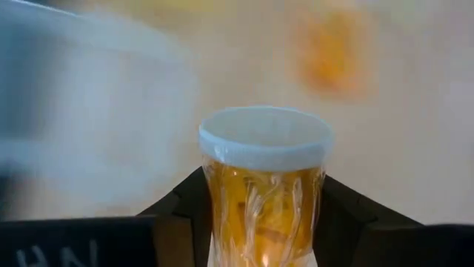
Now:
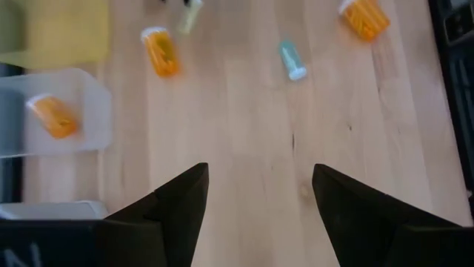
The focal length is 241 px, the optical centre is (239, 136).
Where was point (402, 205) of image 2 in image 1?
on the gripper
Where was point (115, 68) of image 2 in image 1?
[228, 41]
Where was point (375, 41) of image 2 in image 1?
out of view
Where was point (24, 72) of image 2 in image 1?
out of view
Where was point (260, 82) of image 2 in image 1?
out of view
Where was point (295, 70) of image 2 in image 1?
out of view
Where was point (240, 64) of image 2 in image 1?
out of view
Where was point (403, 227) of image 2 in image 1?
on the gripper
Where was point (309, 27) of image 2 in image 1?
out of view
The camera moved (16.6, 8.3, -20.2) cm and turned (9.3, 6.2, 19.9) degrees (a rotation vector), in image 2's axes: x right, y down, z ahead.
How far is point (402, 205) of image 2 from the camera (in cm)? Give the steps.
In image 1: it moves with the camera, so can't triangulate
Depth by eye ≈ 6.7 cm
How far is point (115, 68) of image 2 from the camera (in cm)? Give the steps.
In image 1: (228, 41)
Lens distortion: small
Corrected for the turn = (228, 41) rotated by (-9.3, -6.2, -19.9) degrees = (179, 95)
Disparity in x = 179 - 115 = 64 px
Pixels from centre = 179 - 239 = -60 px
Depth = (focal length × move right - pixels from centre × move ahead) / disparity = (241 × 16.6 - (-60) × (-20.2)) / 64 = (4000.6 - 1212) / 64 = 2788.6 / 64 = 43.6 cm
